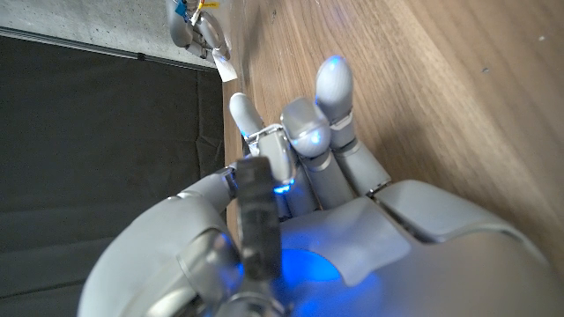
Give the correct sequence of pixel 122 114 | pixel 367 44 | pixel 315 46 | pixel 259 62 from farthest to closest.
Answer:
pixel 122 114
pixel 259 62
pixel 315 46
pixel 367 44

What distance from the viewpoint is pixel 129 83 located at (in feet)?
2.449

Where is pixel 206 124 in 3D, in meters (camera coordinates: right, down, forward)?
(-0.285, -0.144, 0.786)

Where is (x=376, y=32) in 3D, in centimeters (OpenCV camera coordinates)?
(8.3, -10.2, 16.5)

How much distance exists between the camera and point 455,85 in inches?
4.51

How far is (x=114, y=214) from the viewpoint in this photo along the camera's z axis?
526 millimetres

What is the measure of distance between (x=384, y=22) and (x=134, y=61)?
97.5 centimetres

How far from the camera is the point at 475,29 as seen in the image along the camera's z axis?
0.108m

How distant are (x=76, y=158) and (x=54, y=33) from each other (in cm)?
57.3

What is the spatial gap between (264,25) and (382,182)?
0.437m

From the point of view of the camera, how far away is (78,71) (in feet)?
2.267

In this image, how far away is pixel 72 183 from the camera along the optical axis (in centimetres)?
52.4

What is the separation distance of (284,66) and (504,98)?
0.897 ft

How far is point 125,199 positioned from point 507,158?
2.343 ft

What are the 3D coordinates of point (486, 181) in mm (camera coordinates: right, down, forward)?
(107, 9, 100)

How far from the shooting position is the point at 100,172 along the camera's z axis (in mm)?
563

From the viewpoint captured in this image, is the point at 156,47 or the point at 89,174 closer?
the point at 89,174

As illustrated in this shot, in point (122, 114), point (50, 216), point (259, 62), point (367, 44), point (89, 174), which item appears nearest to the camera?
point (367, 44)

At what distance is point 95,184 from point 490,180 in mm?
758

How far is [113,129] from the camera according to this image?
63.6 cm

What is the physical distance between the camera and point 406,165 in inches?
5.38

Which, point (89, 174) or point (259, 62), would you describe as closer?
point (259, 62)

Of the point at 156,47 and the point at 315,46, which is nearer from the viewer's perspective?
the point at 315,46
